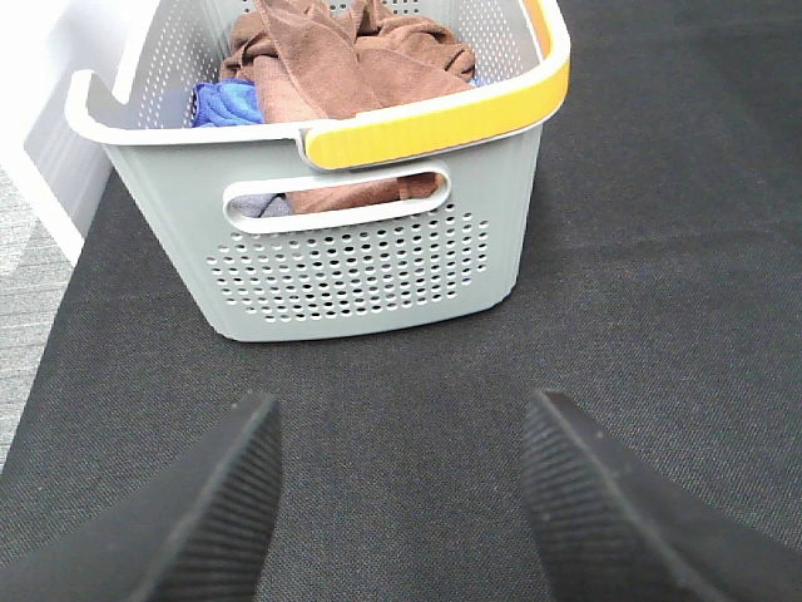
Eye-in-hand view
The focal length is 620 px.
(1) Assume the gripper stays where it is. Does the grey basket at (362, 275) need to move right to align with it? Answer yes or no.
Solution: Yes.
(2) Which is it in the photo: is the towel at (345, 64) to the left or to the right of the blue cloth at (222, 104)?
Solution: right
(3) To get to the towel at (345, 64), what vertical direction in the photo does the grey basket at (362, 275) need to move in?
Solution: up
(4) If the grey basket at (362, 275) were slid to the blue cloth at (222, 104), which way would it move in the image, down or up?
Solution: up
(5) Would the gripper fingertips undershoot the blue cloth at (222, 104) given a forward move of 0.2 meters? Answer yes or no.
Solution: Yes.
